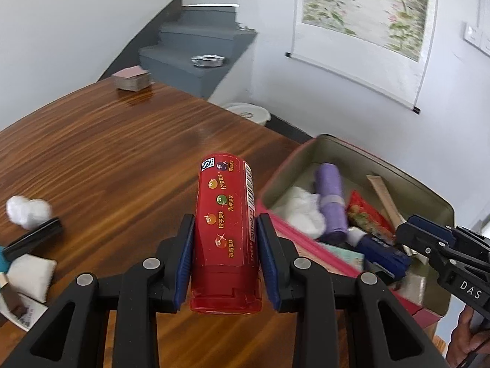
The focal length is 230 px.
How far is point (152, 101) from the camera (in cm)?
50.8
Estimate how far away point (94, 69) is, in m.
1.53
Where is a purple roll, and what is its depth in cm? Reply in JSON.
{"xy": [329, 183], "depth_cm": 26.1}
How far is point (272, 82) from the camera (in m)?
1.38
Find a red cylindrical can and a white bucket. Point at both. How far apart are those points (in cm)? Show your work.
Red cylindrical can: at (224, 270), depth ≈ 9.0 cm
White bucket: at (257, 114), depth ≈ 135.0 cm
Difference in the image plane ≈ 39.4 cm
Depth difference = 135.0 - 9.0 = 126.0 cm
Straight-line distance = √(difference in the image plane² + depth difference²) = √(39.4² + 126.0²) = 132.0 cm
